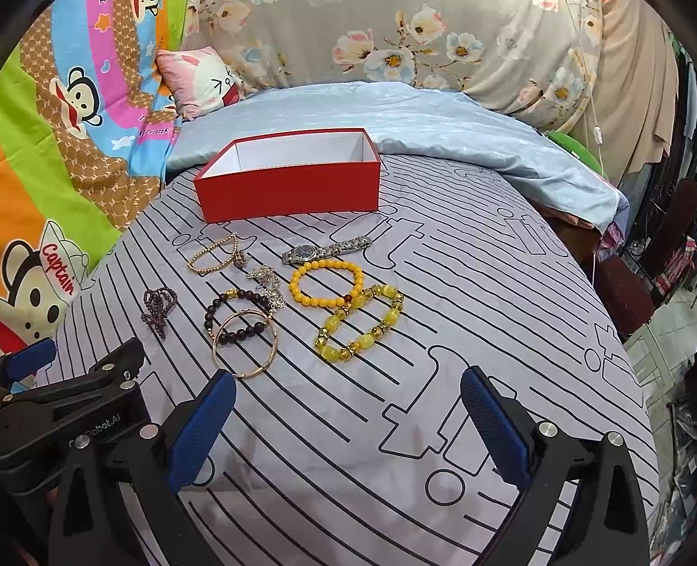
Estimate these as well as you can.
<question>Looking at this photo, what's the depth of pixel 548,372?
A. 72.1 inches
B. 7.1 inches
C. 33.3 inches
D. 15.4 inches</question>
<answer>B</answer>
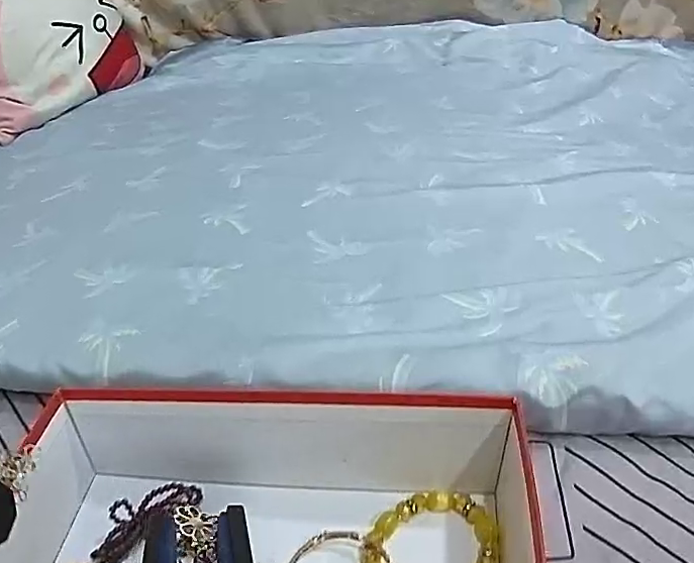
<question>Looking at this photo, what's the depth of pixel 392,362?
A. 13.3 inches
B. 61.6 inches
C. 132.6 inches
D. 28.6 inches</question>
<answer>A</answer>
